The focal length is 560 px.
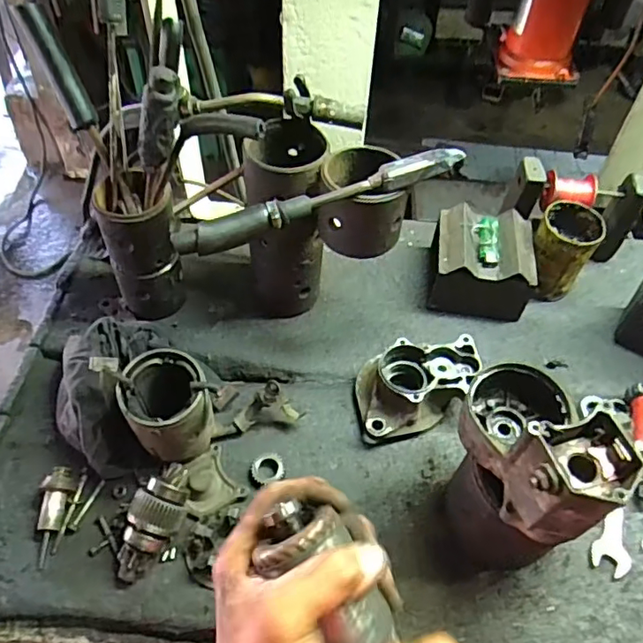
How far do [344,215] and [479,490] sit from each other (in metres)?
0.285

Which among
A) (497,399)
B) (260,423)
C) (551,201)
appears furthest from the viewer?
(551,201)

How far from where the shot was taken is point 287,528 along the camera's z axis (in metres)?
0.314

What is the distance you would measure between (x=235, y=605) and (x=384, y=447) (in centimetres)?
36.4

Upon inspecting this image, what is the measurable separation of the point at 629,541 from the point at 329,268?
1.579 ft

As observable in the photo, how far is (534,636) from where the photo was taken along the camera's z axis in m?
0.520

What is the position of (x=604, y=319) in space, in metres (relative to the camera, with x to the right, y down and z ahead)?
(0.383, -0.003, 0.761)

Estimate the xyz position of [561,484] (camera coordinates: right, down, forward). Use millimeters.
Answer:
(162, 110, 380)

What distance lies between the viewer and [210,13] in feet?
7.344

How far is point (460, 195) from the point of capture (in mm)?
1181

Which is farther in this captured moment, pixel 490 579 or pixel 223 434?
pixel 223 434

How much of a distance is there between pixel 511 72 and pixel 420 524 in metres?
0.701

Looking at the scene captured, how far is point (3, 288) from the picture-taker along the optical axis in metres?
1.896

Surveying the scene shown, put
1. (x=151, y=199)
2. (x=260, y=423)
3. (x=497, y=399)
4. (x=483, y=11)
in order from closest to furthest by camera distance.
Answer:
1. (x=497, y=399)
2. (x=151, y=199)
3. (x=260, y=423)
4. (x=483, y=11)

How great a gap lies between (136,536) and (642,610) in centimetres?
48.8

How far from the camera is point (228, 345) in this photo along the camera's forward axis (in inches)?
27.78

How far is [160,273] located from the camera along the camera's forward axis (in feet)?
2.168

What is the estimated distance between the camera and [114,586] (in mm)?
539

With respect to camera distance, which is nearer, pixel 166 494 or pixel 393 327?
pixel 166 494

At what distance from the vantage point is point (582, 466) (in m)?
0.425

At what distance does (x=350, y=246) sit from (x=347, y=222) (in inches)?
1.13

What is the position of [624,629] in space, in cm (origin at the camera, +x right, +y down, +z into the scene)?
(28.4, 28.9, 52.7)

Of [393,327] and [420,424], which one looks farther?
[393,327]
